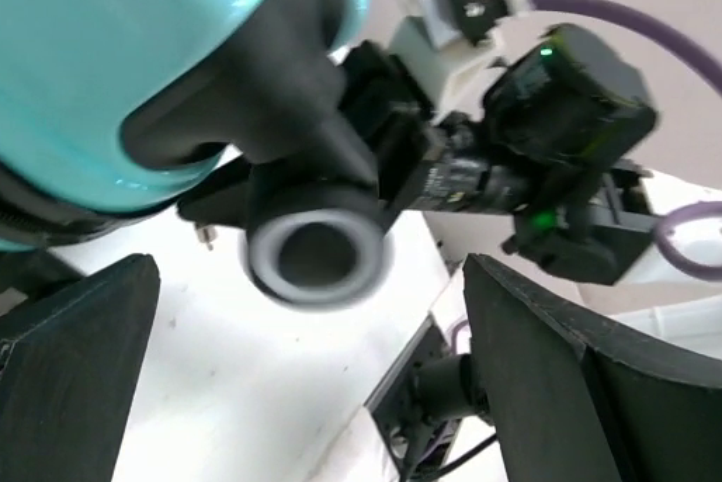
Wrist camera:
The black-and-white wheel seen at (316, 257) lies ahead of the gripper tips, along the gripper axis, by 0.03 m.
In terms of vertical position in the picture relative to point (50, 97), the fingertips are further down.
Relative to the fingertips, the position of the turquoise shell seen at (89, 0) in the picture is higher.
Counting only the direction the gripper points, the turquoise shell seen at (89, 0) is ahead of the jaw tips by 0.03 m.
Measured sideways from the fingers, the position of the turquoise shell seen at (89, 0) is 0.05 m to the left.
